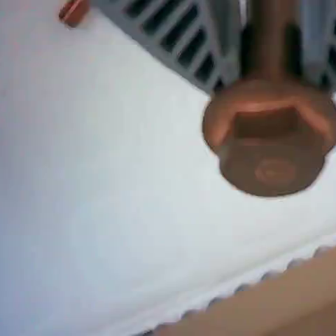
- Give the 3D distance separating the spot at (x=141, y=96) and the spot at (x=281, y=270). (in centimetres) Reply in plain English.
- 22.0 centimetres
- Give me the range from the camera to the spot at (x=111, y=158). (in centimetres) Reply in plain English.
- Somewhere near 32.8 centimetres.
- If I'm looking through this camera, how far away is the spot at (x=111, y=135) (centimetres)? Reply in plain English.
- It's 33.4 centimetres away.
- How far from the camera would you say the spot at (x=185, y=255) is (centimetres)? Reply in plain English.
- Its depth is about 29.5 centimetres.
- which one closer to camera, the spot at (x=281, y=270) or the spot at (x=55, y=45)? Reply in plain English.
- The spot at (x=281, y=270).
